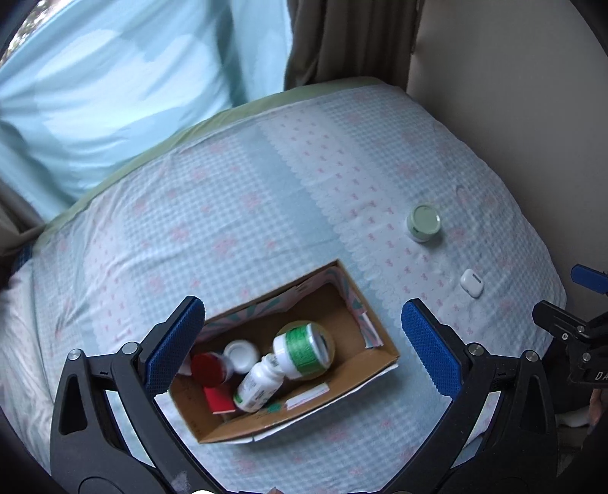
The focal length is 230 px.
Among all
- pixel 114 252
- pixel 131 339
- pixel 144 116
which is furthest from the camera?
pixel 144 116

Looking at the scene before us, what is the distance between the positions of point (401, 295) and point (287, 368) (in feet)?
0.80

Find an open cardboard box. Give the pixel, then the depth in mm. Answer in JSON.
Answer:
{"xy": [384, 355], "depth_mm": 282}

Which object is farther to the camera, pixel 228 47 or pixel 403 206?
pixel 228 47

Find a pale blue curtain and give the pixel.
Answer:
(114,84)

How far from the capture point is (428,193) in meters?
0.48

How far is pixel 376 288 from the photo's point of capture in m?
0.40

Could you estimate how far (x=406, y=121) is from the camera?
0.58 meters

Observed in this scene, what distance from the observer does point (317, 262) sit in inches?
16.55

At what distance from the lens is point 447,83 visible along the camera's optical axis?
60.5 cm

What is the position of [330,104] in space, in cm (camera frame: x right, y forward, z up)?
(7.7, 60.4, 37.0)

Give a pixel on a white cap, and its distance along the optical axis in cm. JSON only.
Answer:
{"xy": [239, 350], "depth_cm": 31.4}

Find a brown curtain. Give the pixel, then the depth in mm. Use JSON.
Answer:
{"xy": [350, 38], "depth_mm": 581}

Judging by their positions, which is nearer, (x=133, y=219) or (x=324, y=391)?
(x=324, y=391)

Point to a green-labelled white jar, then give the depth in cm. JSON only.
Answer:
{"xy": [302, 350], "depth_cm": 27.0}

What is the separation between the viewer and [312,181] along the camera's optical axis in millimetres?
492

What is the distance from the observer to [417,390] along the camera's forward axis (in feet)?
1.01

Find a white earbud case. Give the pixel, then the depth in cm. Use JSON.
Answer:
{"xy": [472, 283], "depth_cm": 37.4}

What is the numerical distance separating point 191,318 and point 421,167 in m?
0.57

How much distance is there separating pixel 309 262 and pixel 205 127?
0.49 meters

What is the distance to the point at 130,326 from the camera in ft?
1.18

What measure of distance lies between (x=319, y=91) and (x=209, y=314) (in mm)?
681

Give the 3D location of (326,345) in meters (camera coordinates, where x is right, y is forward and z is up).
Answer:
(0.033, 0.318, -0.168)
